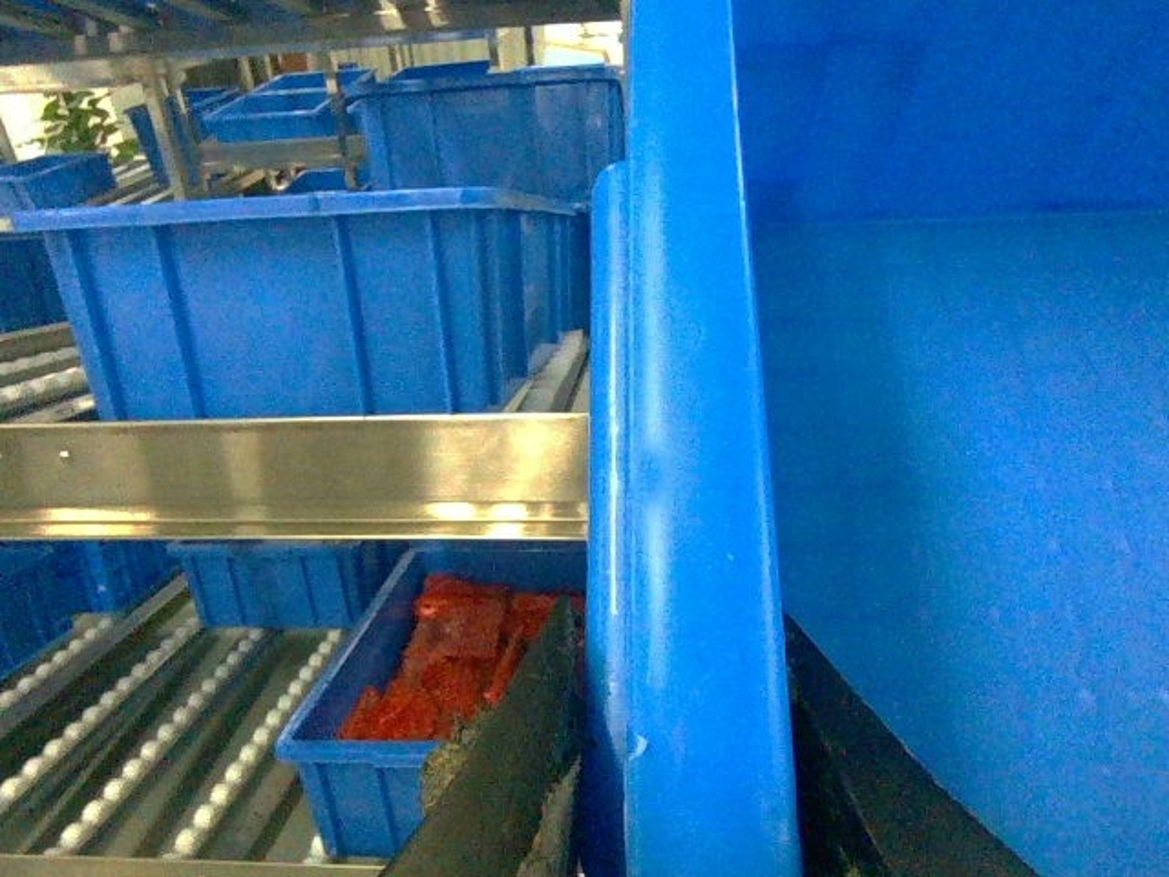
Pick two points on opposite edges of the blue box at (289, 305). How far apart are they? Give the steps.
Physical span ≈ 41.7 cm
Endpoints: (66, 310), (563, 299)
Span in the image = √((563 − 66)² + (310 − 299)²) = 497 px
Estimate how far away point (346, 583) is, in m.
1.177
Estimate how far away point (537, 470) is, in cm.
51.1
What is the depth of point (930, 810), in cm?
6.5
